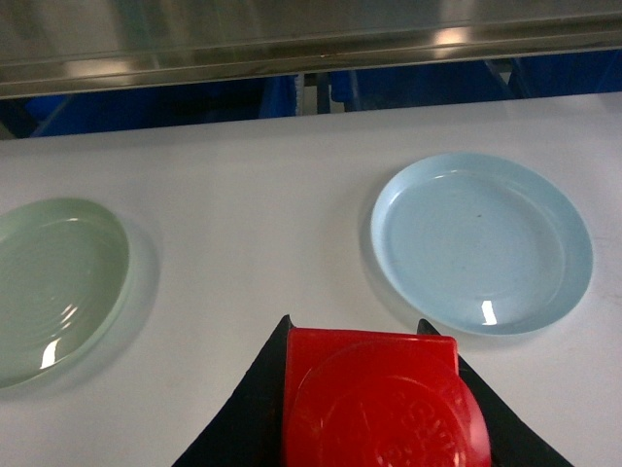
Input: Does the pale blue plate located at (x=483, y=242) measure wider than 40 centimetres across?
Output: nope
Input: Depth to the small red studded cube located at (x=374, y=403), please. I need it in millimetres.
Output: Its depth is about 61 millimetres.
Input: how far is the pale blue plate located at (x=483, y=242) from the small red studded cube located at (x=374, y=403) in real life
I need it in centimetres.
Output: I get 32.0 centimetres.
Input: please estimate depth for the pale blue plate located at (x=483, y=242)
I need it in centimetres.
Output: 34.9 centimetres, roughly.
